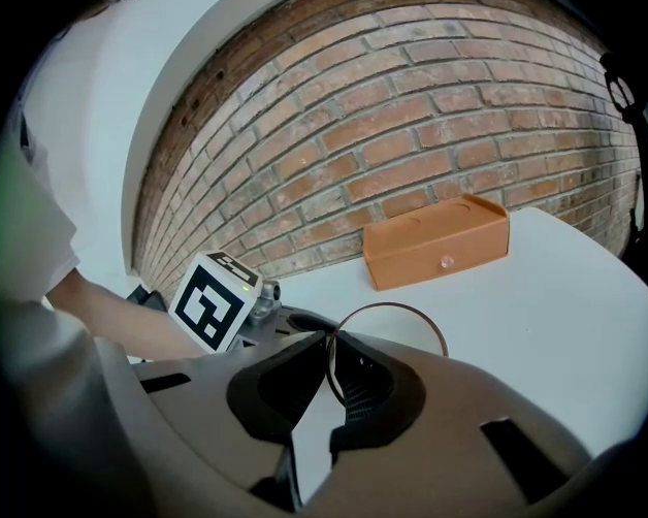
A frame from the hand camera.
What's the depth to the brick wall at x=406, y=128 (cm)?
22.6 cm
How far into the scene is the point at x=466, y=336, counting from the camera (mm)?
130 mm
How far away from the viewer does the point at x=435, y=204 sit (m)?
0.279 m
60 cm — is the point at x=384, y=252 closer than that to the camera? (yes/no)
yes
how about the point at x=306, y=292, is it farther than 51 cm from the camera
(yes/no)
no
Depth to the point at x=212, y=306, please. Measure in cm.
10.2 cm
